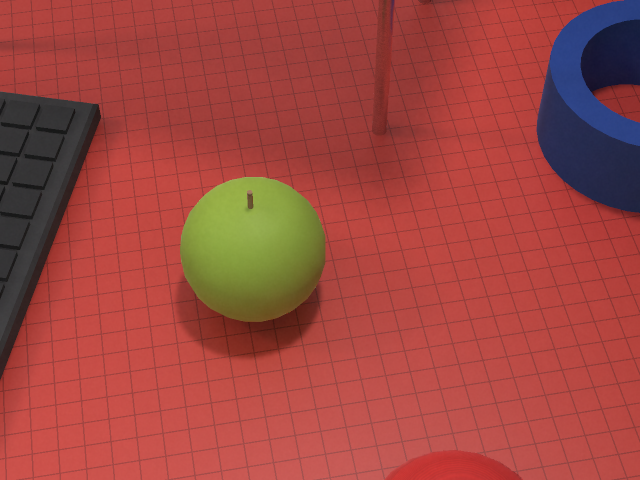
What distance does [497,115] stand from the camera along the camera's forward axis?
0.670 metres

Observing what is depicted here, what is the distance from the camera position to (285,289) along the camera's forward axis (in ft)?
1.812

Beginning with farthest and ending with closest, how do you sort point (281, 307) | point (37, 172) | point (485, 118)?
1. point (485, 118)
2. point (37, 172)
3. point (281, 307)

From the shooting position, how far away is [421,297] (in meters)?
0.598

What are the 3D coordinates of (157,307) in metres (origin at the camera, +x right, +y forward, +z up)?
(-0.078, 0.594, -0.032)

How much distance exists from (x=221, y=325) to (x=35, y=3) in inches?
9.99

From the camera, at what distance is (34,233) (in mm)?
603

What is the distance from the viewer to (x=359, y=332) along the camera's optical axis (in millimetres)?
585

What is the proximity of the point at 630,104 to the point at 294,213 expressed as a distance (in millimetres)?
225

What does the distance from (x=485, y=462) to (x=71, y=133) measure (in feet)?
0.953

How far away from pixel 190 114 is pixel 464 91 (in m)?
0.150

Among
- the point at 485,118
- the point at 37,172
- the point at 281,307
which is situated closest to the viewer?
the point at 281,307

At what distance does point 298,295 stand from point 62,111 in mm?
178

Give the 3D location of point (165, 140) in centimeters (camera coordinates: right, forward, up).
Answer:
(-8.2, 65.9, 5.3)

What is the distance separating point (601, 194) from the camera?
0.629m

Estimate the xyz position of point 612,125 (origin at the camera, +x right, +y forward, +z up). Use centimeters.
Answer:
(14.1, 60.1, 5.5)

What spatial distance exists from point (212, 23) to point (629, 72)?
0.772ft

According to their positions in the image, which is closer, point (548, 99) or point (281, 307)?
point (281, 307)

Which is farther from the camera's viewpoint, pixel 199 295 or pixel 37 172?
pixel 37 172

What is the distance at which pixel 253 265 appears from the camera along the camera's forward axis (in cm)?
54.4

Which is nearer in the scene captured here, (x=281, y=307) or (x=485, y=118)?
(x=281, y=307)

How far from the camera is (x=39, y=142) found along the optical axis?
25.00 inches

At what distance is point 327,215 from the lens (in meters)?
0.628
